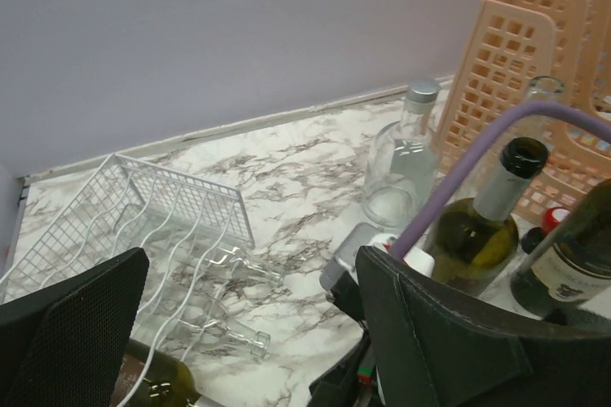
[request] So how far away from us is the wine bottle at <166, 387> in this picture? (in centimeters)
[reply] The distance from the camera to the wine bottle at <166, 387> comes out to 39.5 centimetres.
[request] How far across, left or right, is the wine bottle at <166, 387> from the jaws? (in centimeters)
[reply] The left-right offset of the wine bottle at <166, 387> with respect to the end effector is 10.3 centimetres left.
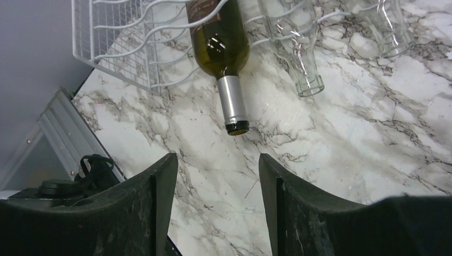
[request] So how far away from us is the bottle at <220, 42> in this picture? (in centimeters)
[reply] The distance from the camera to the bottle at <220, 42> comes out to 27.8 centimetres.
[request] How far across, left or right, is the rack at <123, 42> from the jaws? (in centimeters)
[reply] The left-right offset of the rack at <123, 42> with respect to the end effector is 19.6 centimetres left.
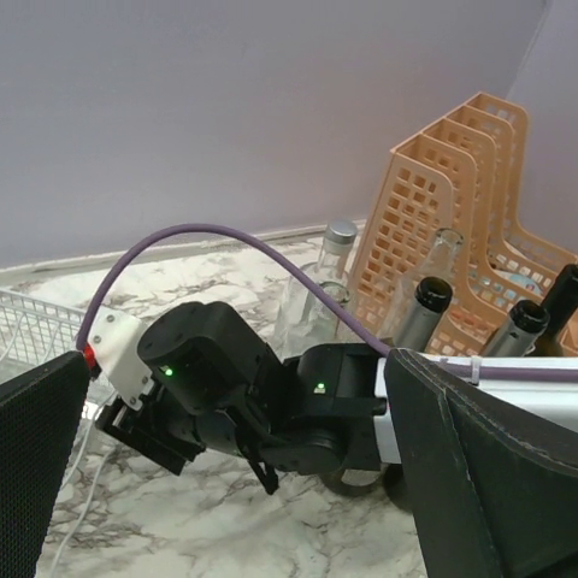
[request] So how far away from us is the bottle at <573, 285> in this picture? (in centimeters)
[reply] The distance from the camera to the bottle at <573, 285> comes out to 45.6 centimetres.
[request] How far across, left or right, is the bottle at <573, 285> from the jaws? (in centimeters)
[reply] The left-right offset of the bottle at <573, 285> with respect to the end effector is 28.4 centimetres right.
